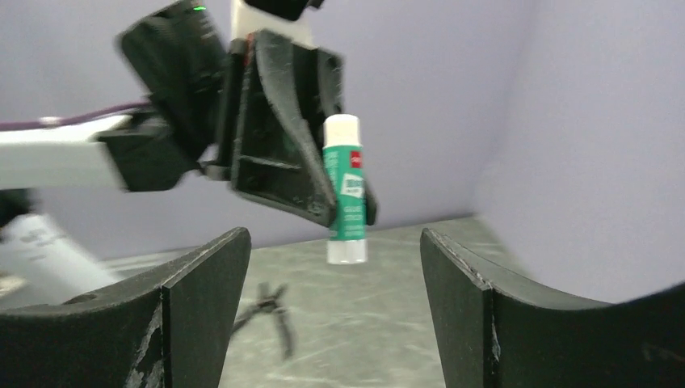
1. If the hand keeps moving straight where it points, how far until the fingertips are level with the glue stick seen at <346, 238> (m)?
Approx. 0.013 metres.
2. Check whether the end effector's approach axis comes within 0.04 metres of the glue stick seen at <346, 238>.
Yes.
